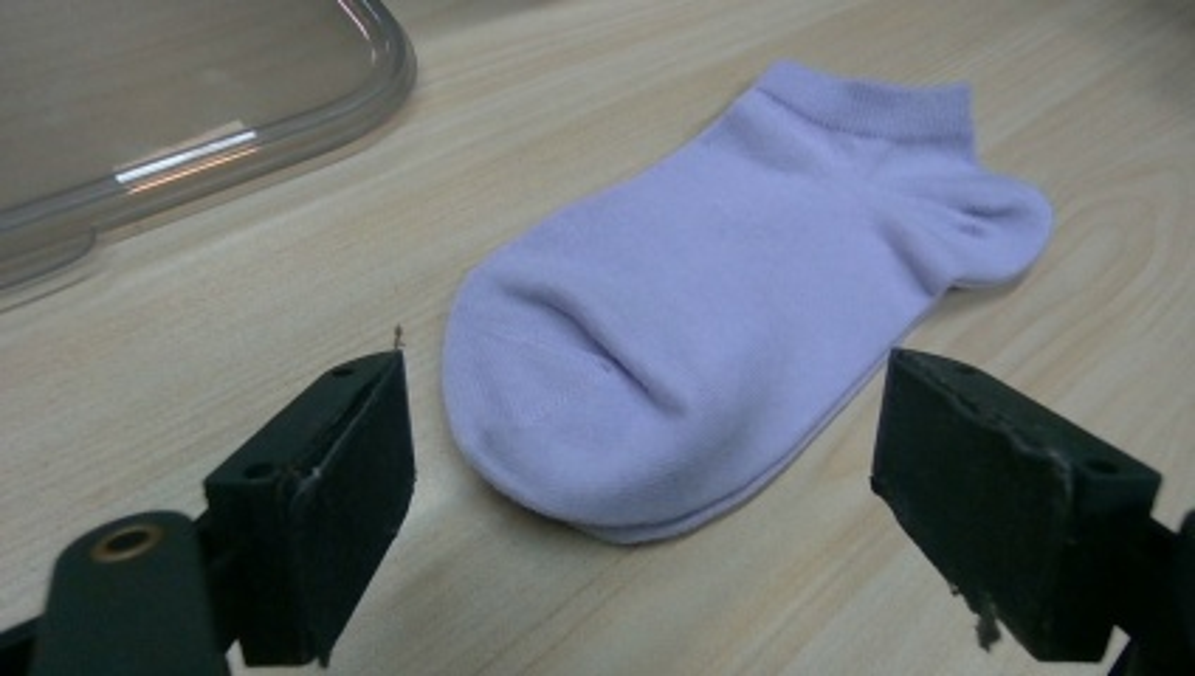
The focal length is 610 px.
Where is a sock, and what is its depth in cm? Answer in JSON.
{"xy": [734, 297], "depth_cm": 16.3}
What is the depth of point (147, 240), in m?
0.14
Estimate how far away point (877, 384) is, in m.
0.15
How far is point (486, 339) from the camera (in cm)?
14.5
